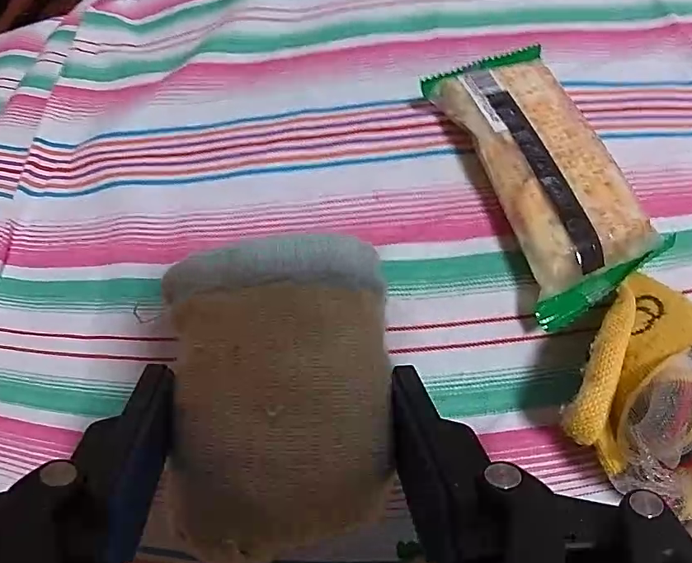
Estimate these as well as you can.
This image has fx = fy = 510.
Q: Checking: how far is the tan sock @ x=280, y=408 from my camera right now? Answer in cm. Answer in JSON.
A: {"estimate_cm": 10.2}
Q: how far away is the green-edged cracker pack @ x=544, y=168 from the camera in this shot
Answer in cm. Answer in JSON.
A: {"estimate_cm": 18.0}
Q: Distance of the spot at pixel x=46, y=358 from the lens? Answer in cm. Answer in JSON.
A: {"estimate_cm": 19.0}
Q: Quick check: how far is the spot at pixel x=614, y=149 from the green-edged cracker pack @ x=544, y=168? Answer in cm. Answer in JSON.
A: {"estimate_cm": 4.7}
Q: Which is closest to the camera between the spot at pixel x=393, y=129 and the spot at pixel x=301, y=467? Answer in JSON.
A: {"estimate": "spot at pixel x=301, y=467"}
